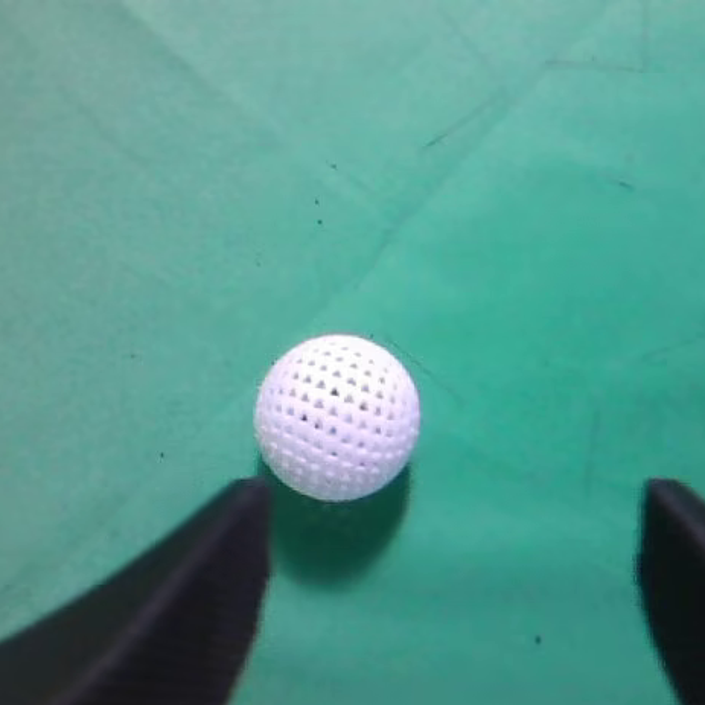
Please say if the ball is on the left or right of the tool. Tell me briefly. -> To grasp the ball, the jaws have to slide left.
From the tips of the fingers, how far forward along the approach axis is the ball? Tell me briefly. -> Depth-wise, along the approach, the ball lies in front of the fingers by 5.0 centimeters.
